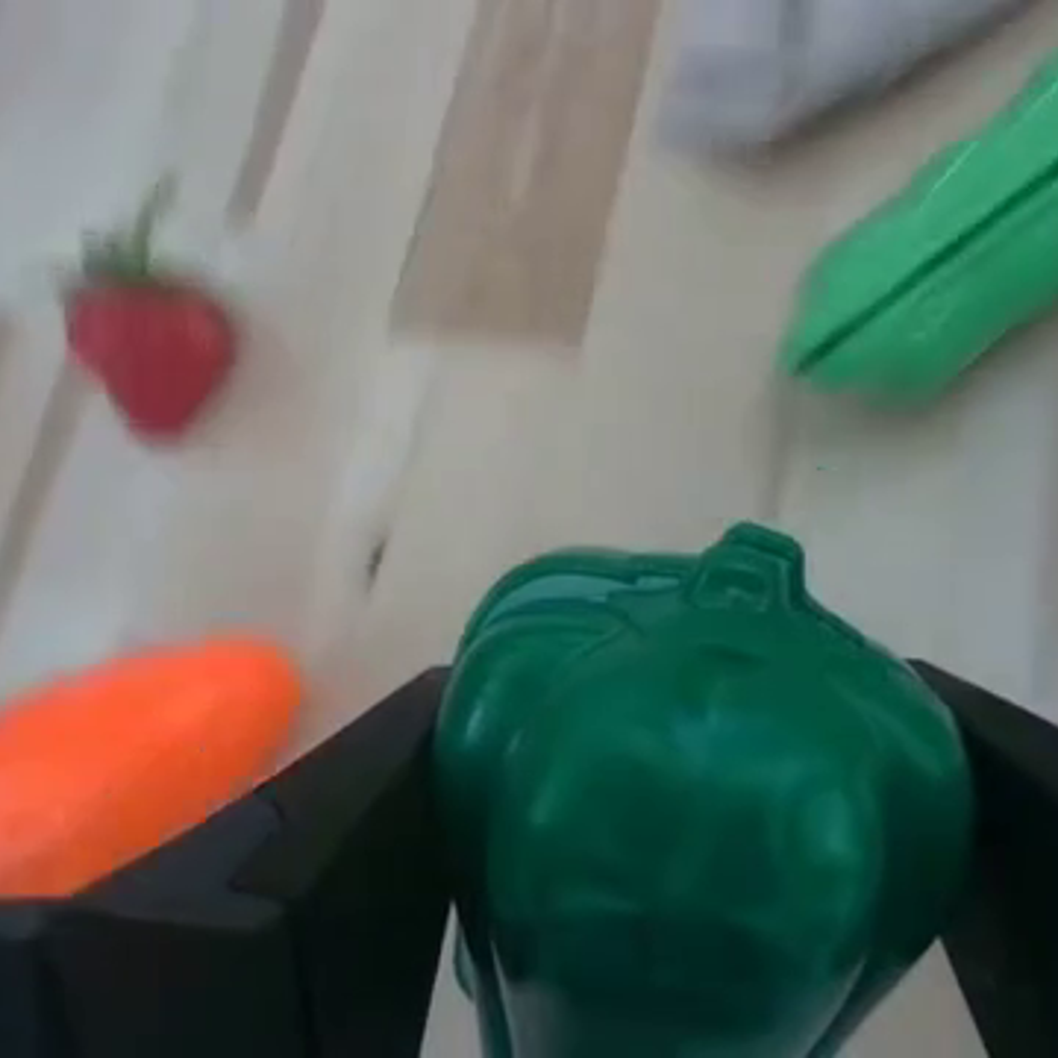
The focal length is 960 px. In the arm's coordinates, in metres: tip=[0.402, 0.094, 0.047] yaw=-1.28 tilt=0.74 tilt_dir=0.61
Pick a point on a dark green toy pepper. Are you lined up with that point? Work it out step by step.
Dark green toy pepper: pixel (703, 794)
Going straight down, the gripper lands at: (677, 696)
Error right in the image ≈ 0.009 m
Error up in the image ≈ -0.013 m
Image right, in the arm's axes = (cos(yaw), sin(yaw)) = (cos(-1.28), sin(-1.28)) = (0.287, -0.958)
Image up, in the arm's axes = (-sin(yaw), cos(yaw)) = (0.958, 0.287)
Move = error right × image right + error up × image up = 0.009 × (0.287, -0.958) + (-0.013) × (0.958, 0.287) = (-0.010, -0.012) m
Goal = tip + move = (0.402, 0.094) + (-0.010, -0.012) = (0.392, 0.082) m
Length of the move = √((-0.010)² + (-0.012)²) = 0.016 m
Lined up (within 0.02 m)? 0.016 < 0.02, so yes
